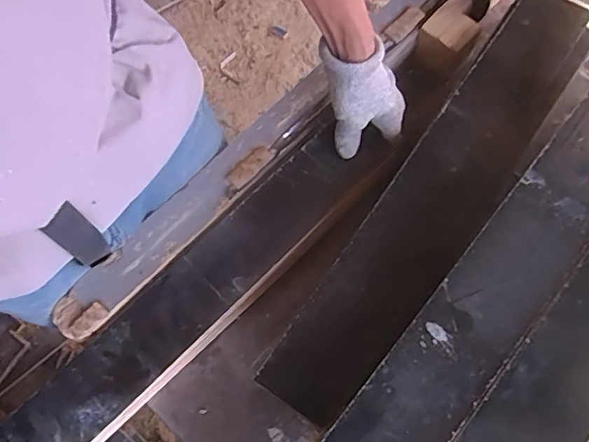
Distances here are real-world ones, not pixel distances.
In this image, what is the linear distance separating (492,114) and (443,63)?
0.146 m

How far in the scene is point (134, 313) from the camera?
552mm

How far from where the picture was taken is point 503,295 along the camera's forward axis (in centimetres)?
43.2

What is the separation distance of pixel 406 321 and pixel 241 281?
7.39 inches

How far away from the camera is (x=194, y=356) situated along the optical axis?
22.64 inches

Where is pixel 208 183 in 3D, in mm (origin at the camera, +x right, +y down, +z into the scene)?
(-101, -42, 603)

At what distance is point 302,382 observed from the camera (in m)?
0.466

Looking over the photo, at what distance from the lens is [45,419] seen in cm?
52.1

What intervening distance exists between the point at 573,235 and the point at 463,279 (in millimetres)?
112

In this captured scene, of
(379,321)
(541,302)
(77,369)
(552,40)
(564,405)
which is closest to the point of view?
(564,405)

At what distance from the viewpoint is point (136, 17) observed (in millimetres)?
446

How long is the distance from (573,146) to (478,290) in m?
0.181

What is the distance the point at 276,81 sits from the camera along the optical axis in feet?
5.420

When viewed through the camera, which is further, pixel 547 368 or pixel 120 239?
pixel 120 239

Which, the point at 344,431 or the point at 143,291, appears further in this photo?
the point at 143,291

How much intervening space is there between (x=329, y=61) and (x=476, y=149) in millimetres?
185

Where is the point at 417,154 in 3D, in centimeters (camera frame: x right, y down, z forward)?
(13.4, -7.1, 54.9)

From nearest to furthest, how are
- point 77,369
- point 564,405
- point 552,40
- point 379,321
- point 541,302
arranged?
point 564,405 → point 541,302 → point 379,321 → point 77,369 → point 552,40

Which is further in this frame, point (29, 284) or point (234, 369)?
point (234, 369)

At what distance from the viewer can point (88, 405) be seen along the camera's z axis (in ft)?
1.715

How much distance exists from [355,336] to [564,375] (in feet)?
0.611

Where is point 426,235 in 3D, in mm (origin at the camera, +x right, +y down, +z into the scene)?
(135, 16, 509)

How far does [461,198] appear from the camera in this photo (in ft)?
1.742
